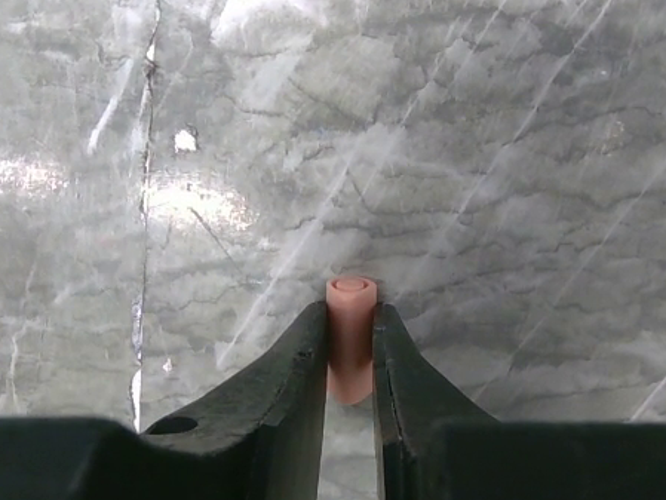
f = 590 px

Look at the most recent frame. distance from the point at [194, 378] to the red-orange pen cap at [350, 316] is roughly 50 mm
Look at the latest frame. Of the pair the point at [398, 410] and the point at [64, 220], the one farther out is the point at [64, 220].
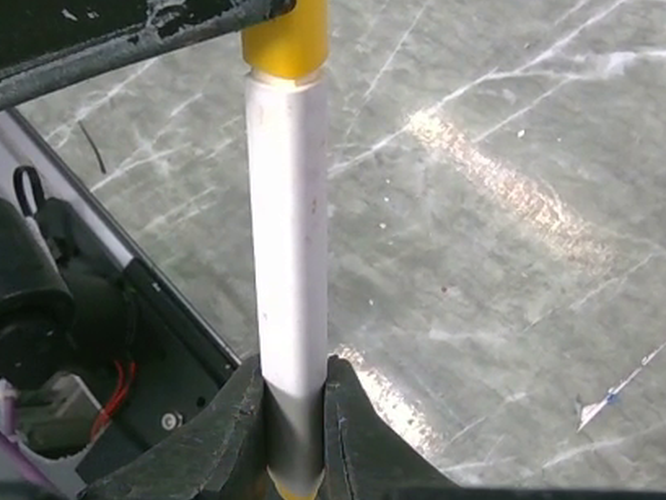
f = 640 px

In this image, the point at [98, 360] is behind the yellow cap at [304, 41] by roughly 290 mm.
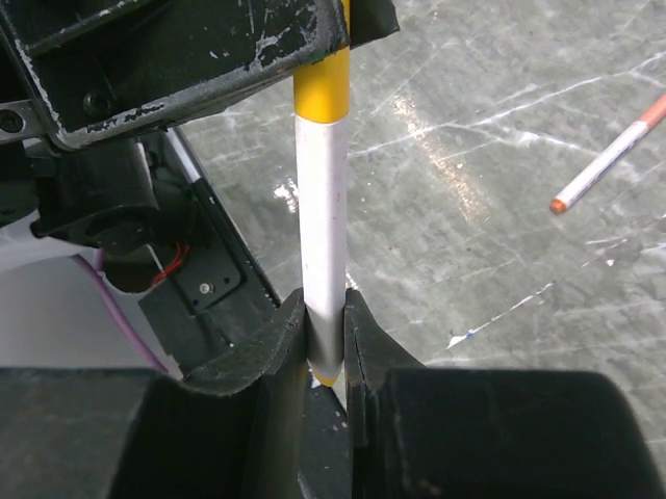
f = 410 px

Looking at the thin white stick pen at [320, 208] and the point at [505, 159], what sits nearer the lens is the thin white stick pen at [320, 208].
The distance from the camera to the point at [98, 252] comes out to 432 mm.
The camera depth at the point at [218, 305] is 399 mm.
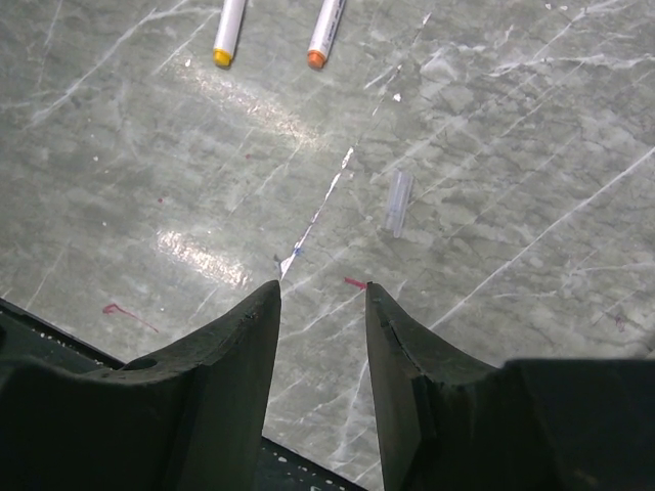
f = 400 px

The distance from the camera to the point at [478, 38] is 272 mm.
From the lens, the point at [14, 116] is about 268 mm away.
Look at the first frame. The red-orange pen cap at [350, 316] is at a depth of 140 mm.
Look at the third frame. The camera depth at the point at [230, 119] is 414 mm.
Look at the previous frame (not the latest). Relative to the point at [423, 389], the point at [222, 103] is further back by 75 mm.
